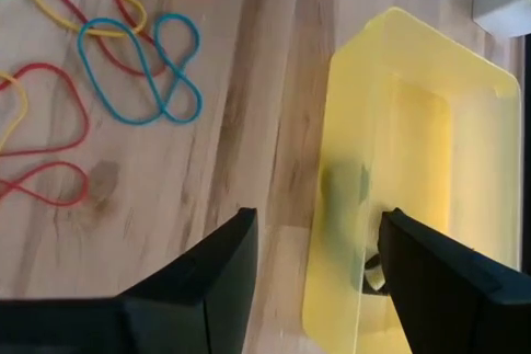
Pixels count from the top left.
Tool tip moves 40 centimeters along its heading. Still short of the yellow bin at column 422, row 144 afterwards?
no
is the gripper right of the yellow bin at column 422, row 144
no
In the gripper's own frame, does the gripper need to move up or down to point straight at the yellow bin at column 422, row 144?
down
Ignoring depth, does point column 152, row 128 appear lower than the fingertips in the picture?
no
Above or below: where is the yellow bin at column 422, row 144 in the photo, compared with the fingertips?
above
